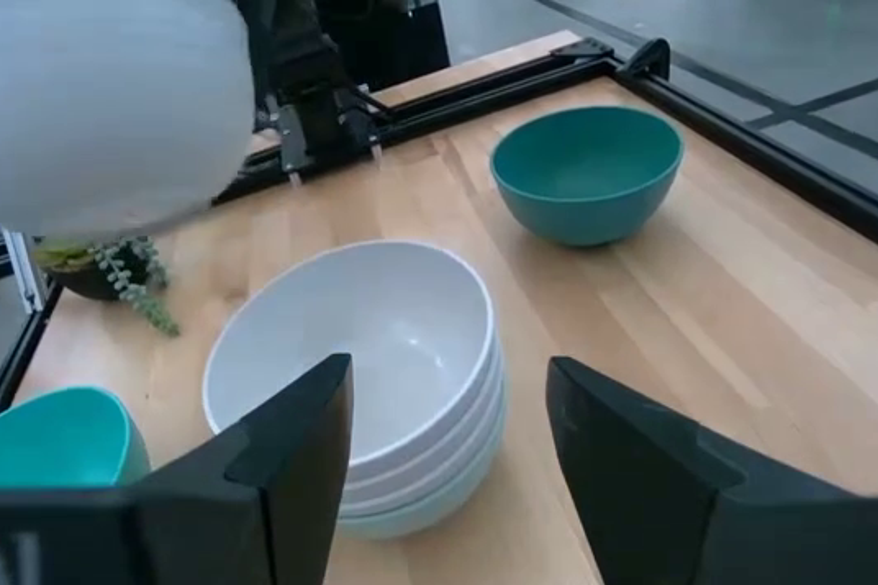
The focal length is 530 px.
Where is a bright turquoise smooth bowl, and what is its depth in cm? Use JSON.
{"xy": [583, 164], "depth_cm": 49.9}
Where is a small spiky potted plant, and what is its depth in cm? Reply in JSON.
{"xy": [110, 271], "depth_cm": 53.1}
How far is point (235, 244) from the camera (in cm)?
59.2
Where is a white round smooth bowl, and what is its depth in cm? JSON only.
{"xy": [384, 302], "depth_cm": 33.8}
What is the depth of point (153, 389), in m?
0.453
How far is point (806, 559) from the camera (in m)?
0.048
